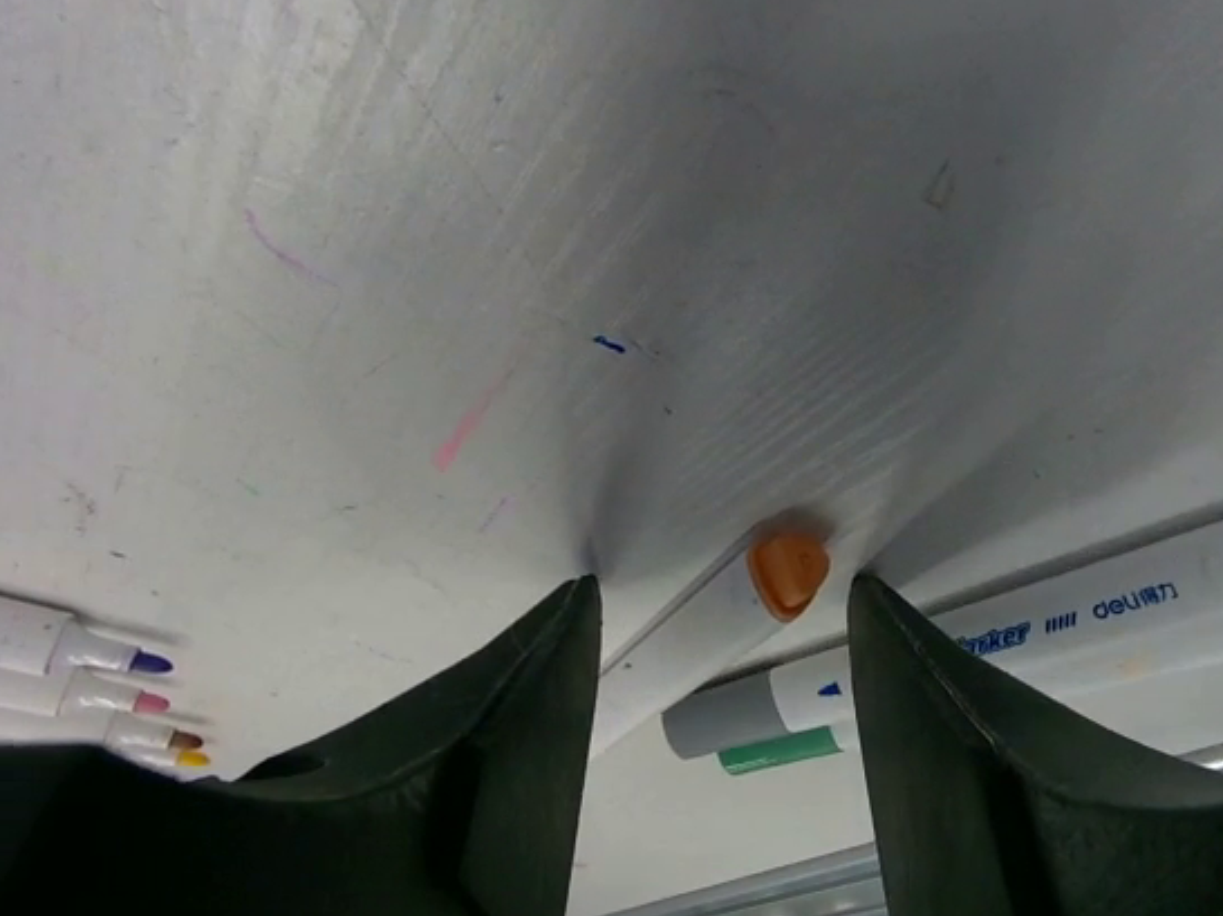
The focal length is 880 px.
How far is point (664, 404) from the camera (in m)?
0.118
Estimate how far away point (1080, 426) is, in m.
0.114
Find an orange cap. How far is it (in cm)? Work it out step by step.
Pixel: (789, 565)
Edge pixels: (757, 590), (827, 555)
Apparent size = √((827 − 757)² + (590 − 555)²) = 78 px
True size ≈ 1.2 cm
Depth = focal length × true size ÷ apparent size = 880 × 1.2 ÷ 78 = 13.5 cm
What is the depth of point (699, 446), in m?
0.124
